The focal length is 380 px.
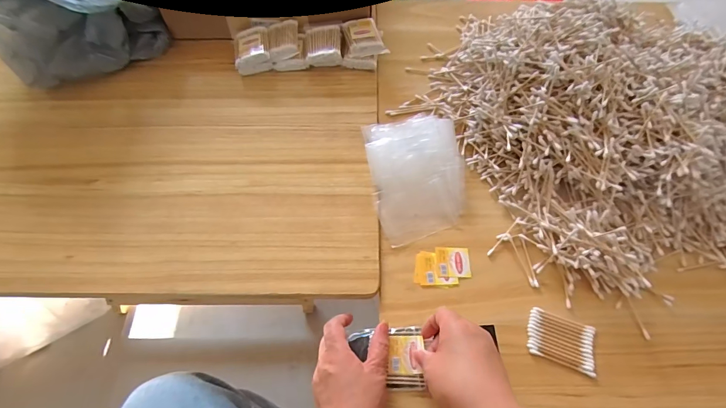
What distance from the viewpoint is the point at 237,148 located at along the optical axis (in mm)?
552

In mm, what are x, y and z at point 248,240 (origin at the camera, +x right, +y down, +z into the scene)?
(-146, 46, 484)

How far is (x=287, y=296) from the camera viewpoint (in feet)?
1.497

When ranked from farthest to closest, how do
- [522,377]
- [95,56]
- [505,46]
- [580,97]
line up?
[95,56] > [505,46] > [580,97] > [522,377]

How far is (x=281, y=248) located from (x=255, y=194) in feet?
0.282

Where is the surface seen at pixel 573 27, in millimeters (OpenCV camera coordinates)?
(290, -243, 525)

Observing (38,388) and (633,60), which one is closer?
(633,60)

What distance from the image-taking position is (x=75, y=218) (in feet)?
1.623

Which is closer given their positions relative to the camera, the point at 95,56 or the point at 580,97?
the point at 580,97

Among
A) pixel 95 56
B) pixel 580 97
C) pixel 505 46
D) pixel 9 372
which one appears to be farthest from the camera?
pixel 9 372

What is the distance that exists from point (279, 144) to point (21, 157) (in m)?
0.379

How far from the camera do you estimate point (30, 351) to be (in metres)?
0.863

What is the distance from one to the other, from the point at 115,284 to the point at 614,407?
1.895 ft

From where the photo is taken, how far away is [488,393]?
12.38 inches

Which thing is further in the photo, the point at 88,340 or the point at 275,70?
the point at 88,340

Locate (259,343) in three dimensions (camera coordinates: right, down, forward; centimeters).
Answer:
(-24.6, 33.3, 90.3)

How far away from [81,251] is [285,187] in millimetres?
262

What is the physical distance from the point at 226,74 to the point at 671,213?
67.8cm

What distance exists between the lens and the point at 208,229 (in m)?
0.488

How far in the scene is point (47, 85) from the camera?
59.4 centimetres

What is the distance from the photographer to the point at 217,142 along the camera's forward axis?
556 millimetres

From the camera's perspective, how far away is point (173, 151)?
1.798 feet

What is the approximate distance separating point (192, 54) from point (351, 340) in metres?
0.542
